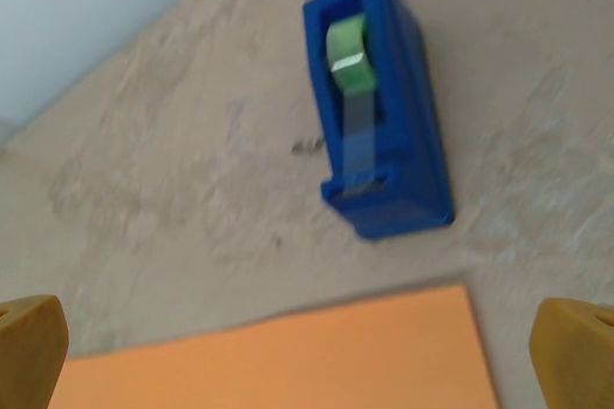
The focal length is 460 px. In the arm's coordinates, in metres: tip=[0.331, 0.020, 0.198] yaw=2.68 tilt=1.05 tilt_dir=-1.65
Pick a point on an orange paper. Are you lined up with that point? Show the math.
Orange paper: pixel (395, 365)
Where the gripper would land, going straight down: (498, 357)
Offset right in the picture ≈ -0.056 m
Offset up in the picture ≈ -0.002 m
Picture right, in the arm's axes = (cos(yaw), sin(yaw)) = (cos(2.68), sin(2.68)) = (-0.895, 0.445)
Picture up, in the arm's axes = (-sin(yaw), cos(yaw)) = (-0.445, -0.895)
Move = offset right * picture right + offset up * picture up = -0.056 * (-0.895, 0.445) + (-0.002) * (-0.445, -0.895) = (0.051, -0.023) m
Goal = tip + move = (0.331, 0.020) + (0.051, -0.023) = (0.382, -0.003) m
Length of the move = sqrt(0.051^2 + (-0.023)^2) = 0.056 m
Lined up (within 0.02 m)? 0.056 >= 0.02, so no
